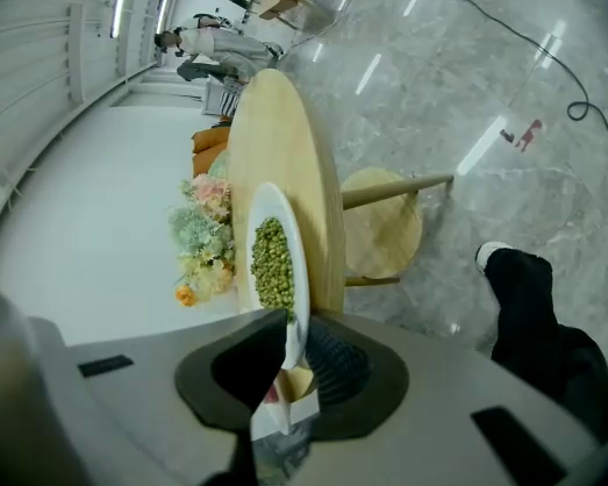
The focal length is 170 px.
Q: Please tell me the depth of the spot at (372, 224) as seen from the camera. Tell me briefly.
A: The depth is 56.1 cm.
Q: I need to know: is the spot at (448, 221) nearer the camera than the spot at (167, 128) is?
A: Yes.
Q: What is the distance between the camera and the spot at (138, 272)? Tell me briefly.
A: Close to 78.6 cm.
